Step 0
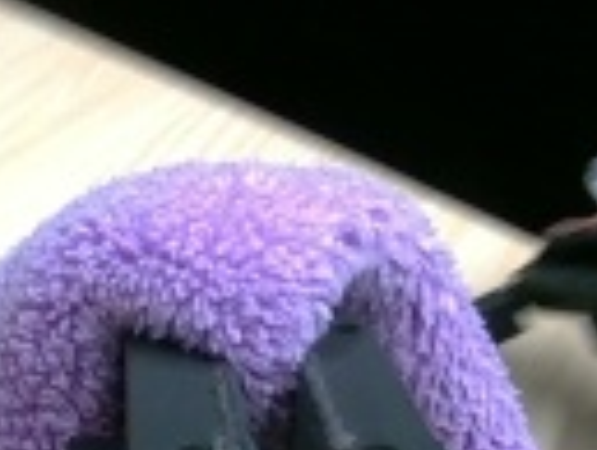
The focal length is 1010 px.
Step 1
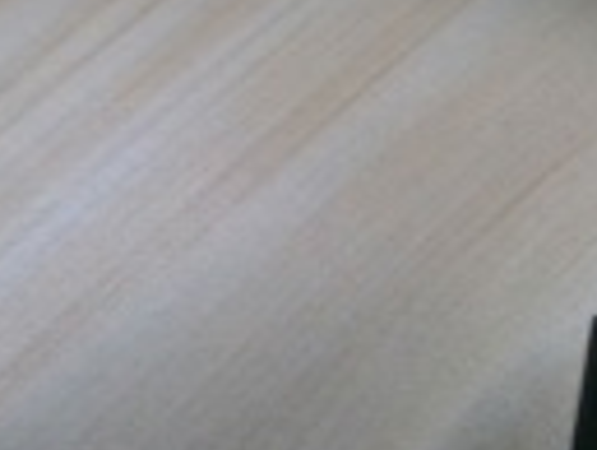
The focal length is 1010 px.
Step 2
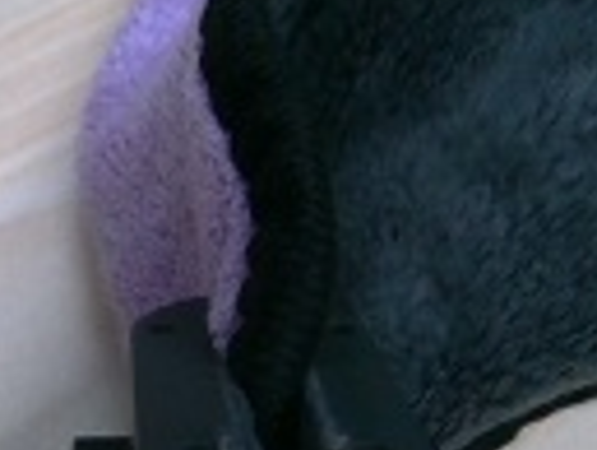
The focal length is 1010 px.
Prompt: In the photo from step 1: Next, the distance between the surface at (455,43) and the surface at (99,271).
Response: 0.06 m

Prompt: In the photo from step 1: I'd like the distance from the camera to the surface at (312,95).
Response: 0.14 m

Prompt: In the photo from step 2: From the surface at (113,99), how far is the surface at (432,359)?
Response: 0.06 m

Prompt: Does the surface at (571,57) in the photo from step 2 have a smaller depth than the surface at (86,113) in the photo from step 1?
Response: no

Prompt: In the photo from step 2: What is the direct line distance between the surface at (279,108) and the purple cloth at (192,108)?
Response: 0.02 m

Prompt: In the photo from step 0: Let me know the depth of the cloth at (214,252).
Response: 0.10 m

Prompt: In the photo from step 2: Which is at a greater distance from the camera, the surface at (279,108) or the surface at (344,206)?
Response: the surface at (344,206)

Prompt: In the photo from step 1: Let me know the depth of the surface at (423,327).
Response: 0.12 m

